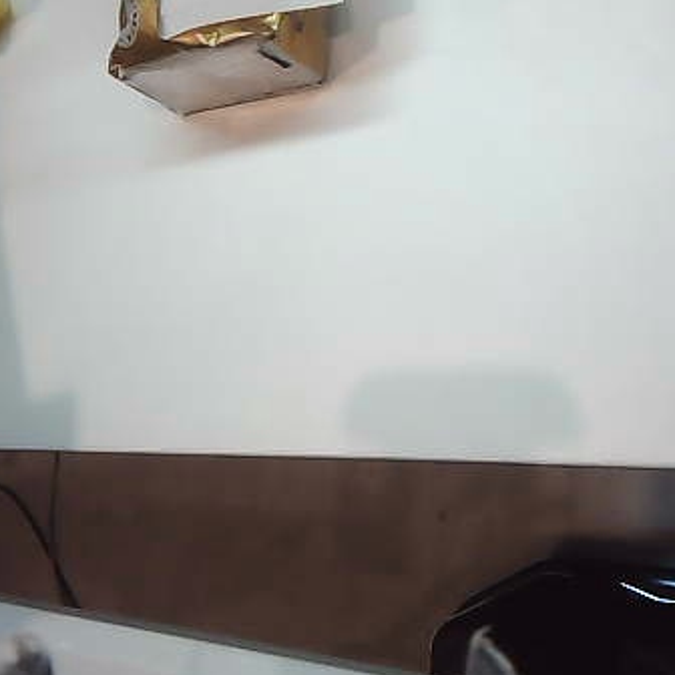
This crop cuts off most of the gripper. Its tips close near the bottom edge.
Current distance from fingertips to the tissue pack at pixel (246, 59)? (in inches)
14.1 in
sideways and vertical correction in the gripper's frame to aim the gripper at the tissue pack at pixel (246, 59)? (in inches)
left: 1.8 in, then down: 1.7 in
